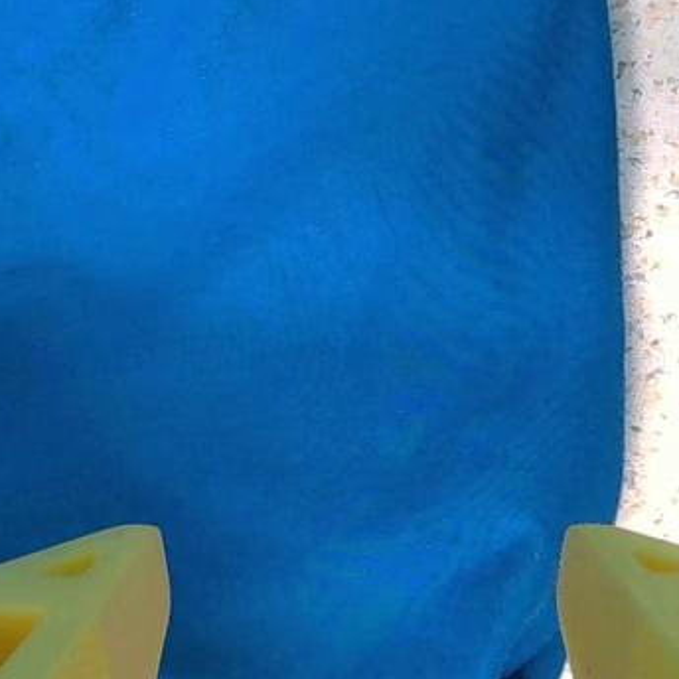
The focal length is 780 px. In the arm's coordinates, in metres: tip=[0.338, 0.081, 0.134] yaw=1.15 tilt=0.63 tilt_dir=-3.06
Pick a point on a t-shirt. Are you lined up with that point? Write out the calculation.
T-shirt: at (168, 149)
Going straight down, the gripper lands at: (506, 443)
Gap right in the picture ≈ -0.104 m
Gap up in the picture ≈ 0.088 m
Picture right, in the arm's axes = (cos(yaw), sin(yaw)) = (cos(1.15), sin(1.15)) = (0.408, 0.913)
Picture up, in the arm's axes = (-sin(yaw), cos(yaw)) = (-0.913, 0.408)
Move = gap right × picture right + gap up × picture up = -0.104 × (0.408, 0.913) + 0.088 × (-0.913, 0.408) = (-0.123, -0.059) m
Target = tip + move = (0.338, 0.081) + (-0.123, -0.059) = (0.215, 0.022) m
Distance to move = √((-0.123)² + (-0.059)²) = 0.136 m
Lined up (within 0.02 m)? 0.136 ≥ 0.02, so no
